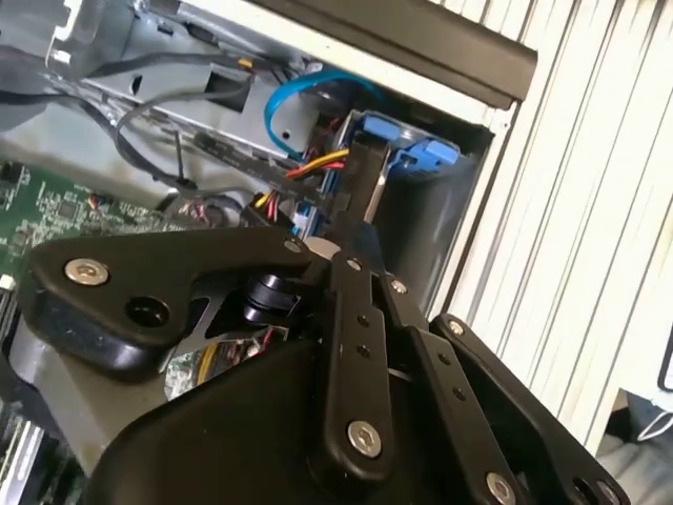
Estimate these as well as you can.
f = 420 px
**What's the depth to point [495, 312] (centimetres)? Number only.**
39.8

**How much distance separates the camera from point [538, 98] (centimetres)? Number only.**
38.8

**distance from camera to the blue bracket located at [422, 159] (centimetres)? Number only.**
23.1

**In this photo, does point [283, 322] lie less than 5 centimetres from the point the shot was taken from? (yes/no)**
no

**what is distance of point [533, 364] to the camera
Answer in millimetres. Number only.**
406

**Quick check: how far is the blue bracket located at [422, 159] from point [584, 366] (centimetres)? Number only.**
31.9

